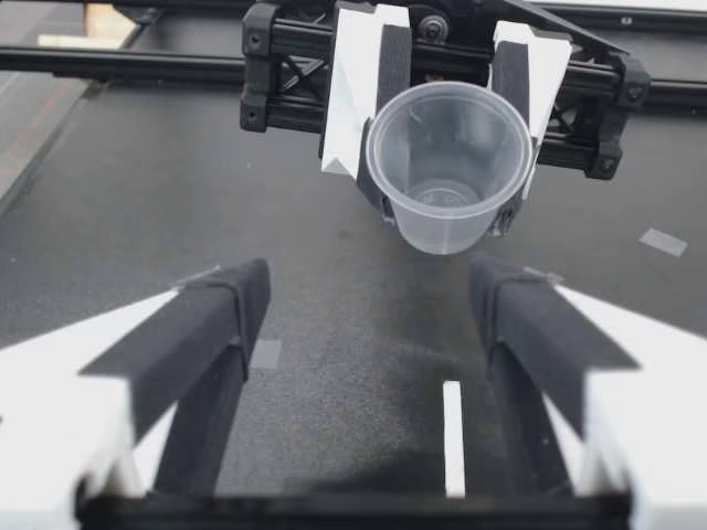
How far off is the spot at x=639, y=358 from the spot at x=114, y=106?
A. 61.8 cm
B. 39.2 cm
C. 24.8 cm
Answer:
A
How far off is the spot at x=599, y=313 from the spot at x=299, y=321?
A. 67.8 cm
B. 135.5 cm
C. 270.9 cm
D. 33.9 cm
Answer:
D
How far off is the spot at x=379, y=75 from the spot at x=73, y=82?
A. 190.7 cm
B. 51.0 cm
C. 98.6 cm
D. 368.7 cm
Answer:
B
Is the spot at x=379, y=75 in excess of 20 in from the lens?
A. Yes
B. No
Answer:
B
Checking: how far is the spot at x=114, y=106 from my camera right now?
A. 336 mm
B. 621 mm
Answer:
B
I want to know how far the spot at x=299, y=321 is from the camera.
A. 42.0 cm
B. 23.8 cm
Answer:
A
